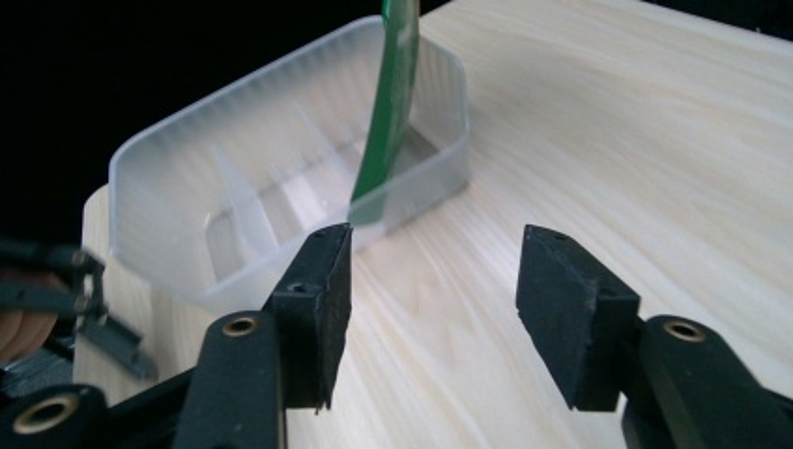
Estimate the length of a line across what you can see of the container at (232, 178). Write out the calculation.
Actual size ≈ 23.9 cm
Edges: (121, 262), (462, 78)
Apparent size = √((462 − 121)² + (262 − 78)²) = 387 px
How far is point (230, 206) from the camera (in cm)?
36.8
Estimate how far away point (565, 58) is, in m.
0.380
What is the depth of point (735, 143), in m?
0.272
